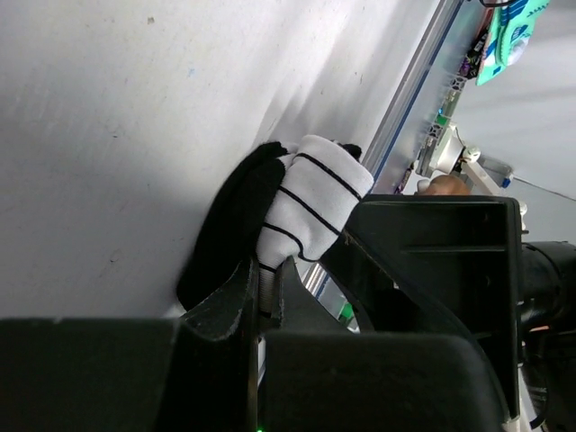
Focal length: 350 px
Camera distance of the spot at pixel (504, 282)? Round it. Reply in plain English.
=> The image puts the spot at pixel (504, 282) at a depth of 16 cm.
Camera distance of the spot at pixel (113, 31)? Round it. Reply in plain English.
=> The image puts the spot at pixel (113, 31) at a depth of 6 cm.
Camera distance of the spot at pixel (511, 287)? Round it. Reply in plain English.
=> The image puts the spot at pixel (511, 287) at a depth of 16 cm.
